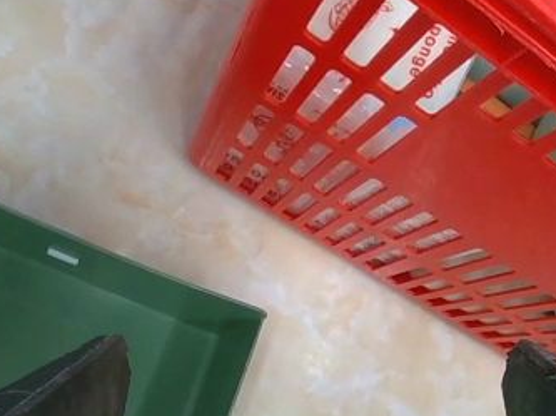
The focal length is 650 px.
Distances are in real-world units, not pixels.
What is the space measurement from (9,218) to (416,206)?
174 millimetres

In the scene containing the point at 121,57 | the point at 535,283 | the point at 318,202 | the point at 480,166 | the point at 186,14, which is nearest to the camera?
the point at 480,166

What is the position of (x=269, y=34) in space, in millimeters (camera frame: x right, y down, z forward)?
(-3, -60, 233)

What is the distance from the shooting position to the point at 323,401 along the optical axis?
1.192 feet

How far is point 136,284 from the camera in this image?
1.011 feet

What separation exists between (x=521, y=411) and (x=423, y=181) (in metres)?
0.15

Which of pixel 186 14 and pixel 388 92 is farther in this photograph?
pixel 186 14

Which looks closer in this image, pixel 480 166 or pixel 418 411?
pixel 480 166

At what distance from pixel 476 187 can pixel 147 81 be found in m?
0.21

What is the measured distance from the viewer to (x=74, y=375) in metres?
0.12

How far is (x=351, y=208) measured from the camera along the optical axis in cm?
32.6

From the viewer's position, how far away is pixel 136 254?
0.35 meters

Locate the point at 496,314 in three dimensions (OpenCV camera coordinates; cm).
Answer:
(12.5, 6.1, 36.2)

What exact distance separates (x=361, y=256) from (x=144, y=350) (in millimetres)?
131

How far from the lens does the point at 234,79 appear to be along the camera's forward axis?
269 millimetres

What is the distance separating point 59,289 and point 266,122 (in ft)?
0.44

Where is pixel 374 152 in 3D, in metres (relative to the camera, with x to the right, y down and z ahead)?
(0.040, -0.022, 0.273)

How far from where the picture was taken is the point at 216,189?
37.9cm

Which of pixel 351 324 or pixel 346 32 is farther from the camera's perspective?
pixel 351 324

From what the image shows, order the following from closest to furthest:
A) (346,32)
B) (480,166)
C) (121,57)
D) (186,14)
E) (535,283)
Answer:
(346,32) → (480,166) → (535,283) → (121,57) → (186,14)

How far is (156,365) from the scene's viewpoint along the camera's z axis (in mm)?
332

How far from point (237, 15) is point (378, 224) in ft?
0.58

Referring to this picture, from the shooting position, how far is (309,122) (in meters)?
0.27
